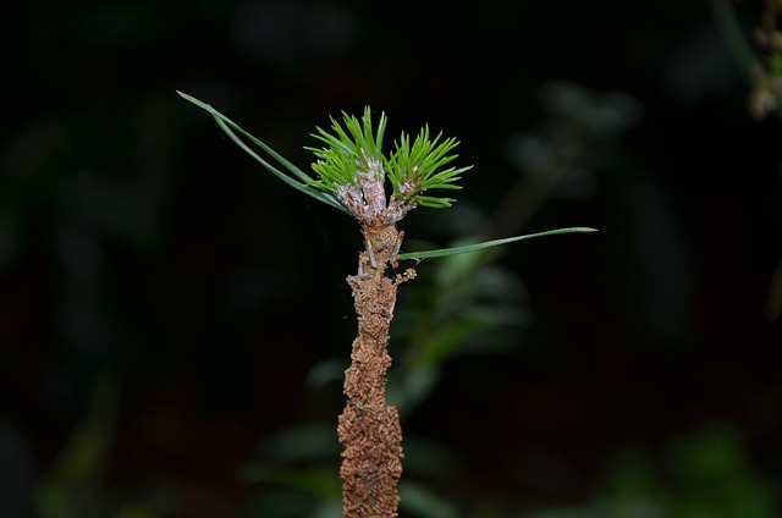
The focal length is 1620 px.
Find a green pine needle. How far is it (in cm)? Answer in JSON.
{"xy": [484, 244], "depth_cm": 48.2}
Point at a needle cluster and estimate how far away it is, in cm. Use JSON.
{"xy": [373, 169], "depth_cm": 49.6}
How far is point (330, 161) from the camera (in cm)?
50.9
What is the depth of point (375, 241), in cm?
49.4
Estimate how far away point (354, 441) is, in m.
0.490
